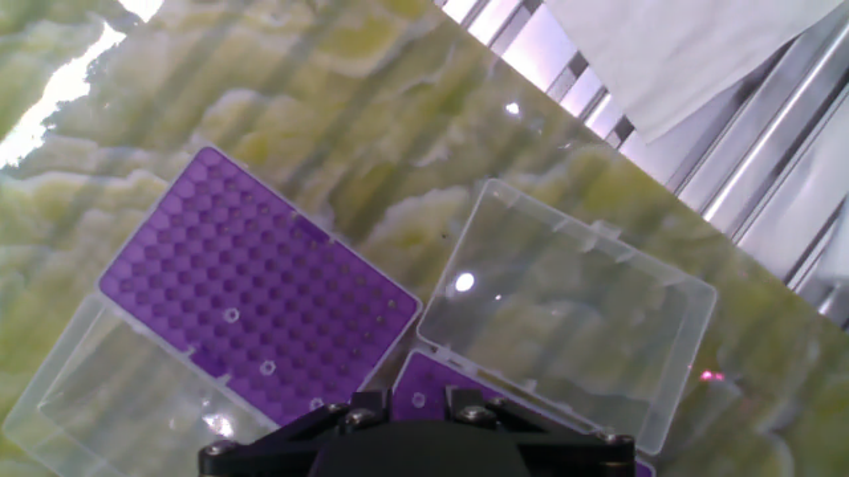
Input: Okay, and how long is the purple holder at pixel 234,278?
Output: About 12.1 cm.
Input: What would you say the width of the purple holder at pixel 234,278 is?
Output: About 8.0 cm.
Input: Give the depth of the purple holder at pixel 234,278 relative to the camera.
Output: About 26.6 cm.
